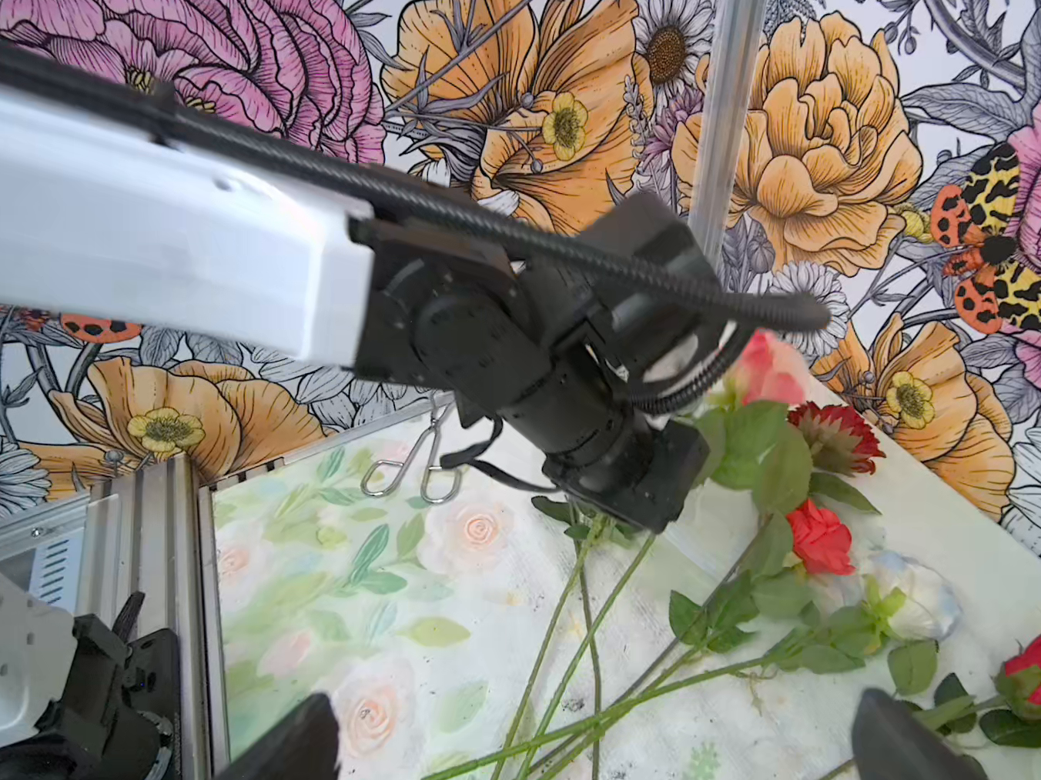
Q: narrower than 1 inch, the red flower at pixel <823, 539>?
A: Nope.
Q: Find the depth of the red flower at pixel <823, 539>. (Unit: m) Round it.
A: The depth is 0.46 meters.
